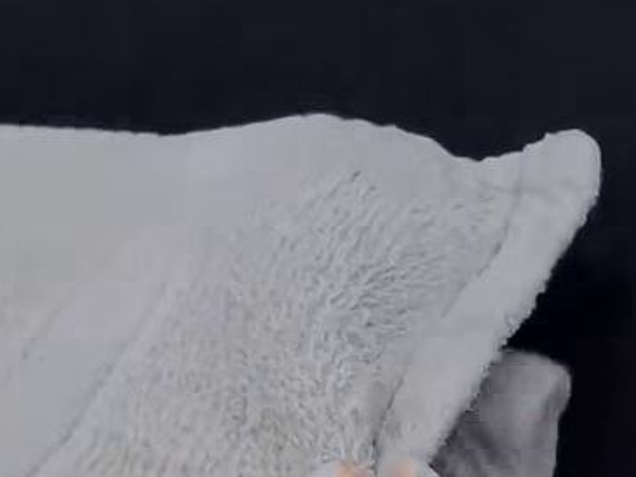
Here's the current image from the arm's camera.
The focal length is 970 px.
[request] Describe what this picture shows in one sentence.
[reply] A fluffy white towel fills much of the view against a very dark background, with a smooth grey item partly visible behind it at the lower right.
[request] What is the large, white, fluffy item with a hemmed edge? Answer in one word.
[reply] Towel
[request] Give an estimate of the distance between the surface at (614, 349) and the surface at (490, 302). Answer in m.
[reply] 0.026
[request] Let me know the depth of the towel near (251, 293). Answer in m.
[reply] 0.177
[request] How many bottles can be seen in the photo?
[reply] There are no bottles in view.
[request] Work out whether the surface at (189, 241) or the surface at (213, 476) is the more distant one.
[reply] surface at (189, 241)
